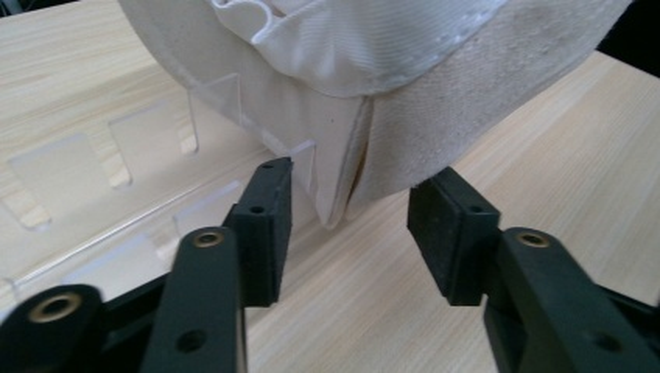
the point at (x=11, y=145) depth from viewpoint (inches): 8.8
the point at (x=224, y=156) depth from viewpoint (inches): 8.6
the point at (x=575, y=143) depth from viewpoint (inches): 10.7
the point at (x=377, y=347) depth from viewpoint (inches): 6.6
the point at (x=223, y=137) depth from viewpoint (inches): 8.1
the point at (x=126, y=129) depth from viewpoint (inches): 6.2
